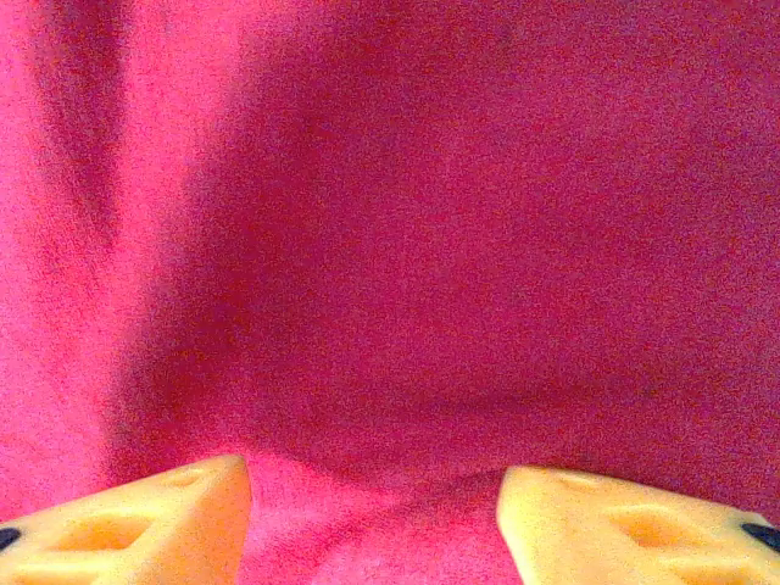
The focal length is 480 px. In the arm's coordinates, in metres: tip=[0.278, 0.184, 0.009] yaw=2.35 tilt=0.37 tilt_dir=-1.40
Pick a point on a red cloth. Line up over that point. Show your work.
Red cloth: pixel (394, 252)
Going straight down, the gripper lands at: (393, 478)
Offset right in the image ≈ 0.001 m
Offset up in the image ≈ 0.045 m
Image right, in the arm's axes = (cos(yaw), sin(yaw)) = (cos(2.35), sin(2.35)) = (-0.703, 0.711)
Image up, in the arm's axes = (-sin(yaw), cos(yaw)) = (-0.711, -0.703)
Move = offset right × image right + offset up × image up = 0.001 × (-0.703, 0.711) + 0.045 × (-0.711, -0.703) = (-0.033, -0.031) m
Goal = tip + move = (0.278, 0.184) + (-0.033, -0.031) = (0.245, 0.153) m
Length of the move = √((-0.033)² + (-0.031)²) = 0.045 m
Lined up already (within 0.02 m)? 0.045 ≥ 0.02, so no
